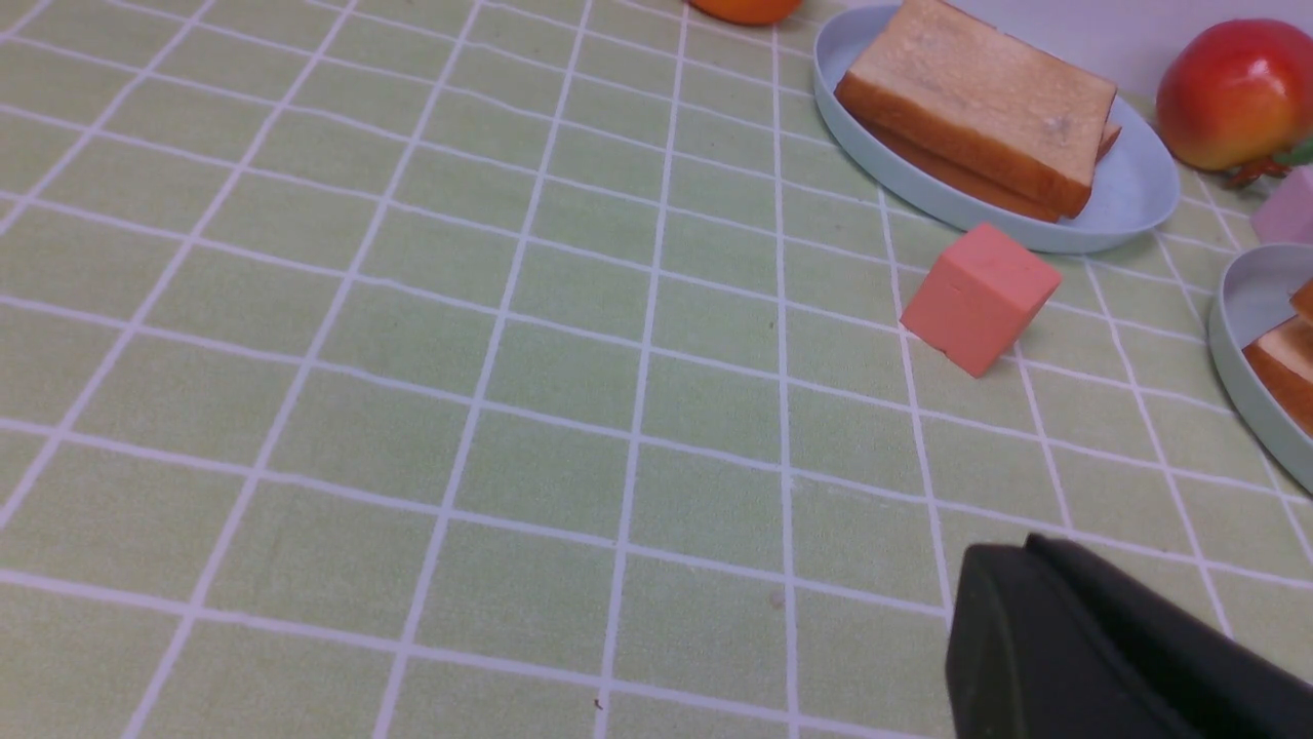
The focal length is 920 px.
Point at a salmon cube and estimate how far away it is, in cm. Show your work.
Pixel: (979, 297)
Edge pixels: (941, 351), (1018, 243)
Apparent size = sqrt((1018 - 941)^2 + (351 - 243)^2) = 133 px
True size ≈ 4.7 cm
Depth = focal length * true size / apparent size = 920 * 4.7 / 133 = 32.5 cm
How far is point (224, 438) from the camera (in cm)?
22.6
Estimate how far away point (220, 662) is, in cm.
19.0
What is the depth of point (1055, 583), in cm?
10.3
